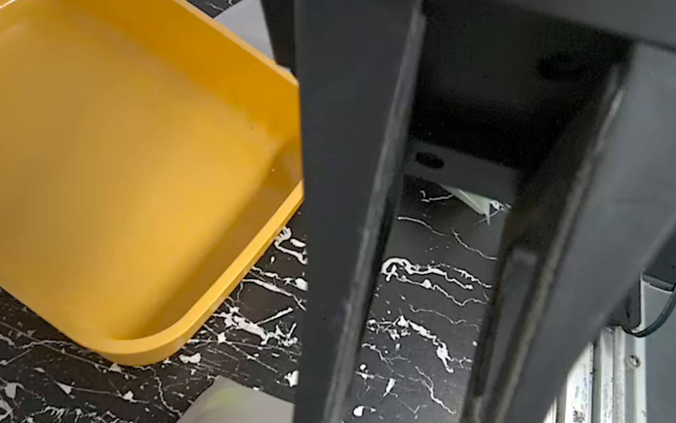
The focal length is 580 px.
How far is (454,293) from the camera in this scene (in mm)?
478

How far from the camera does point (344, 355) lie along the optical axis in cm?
9.7

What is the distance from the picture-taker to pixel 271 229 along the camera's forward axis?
39.6cm

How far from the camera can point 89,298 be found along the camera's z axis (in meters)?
0.42

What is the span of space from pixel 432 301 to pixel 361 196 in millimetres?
396

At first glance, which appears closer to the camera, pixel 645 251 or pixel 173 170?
pixel 645 251

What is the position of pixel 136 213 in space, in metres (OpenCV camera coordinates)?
(-0.155, 0.002, 0.456)

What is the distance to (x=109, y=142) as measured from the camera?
19.05 inches

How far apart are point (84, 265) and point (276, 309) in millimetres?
141

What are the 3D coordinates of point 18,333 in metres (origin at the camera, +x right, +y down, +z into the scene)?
(-0.217, 0.079, 0.401)

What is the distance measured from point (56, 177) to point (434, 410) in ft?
1.10

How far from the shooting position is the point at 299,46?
0.312ft

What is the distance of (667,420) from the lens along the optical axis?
45.0cm

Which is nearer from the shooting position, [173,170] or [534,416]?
[534,416]

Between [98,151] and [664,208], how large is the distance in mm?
461

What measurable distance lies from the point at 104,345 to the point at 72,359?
74mm

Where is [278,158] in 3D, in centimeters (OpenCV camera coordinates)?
(-5.0, -4.1, 50.0)

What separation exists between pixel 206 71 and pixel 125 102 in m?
0.07

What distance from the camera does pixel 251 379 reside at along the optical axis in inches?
16.22

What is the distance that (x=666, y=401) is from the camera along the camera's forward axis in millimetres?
458
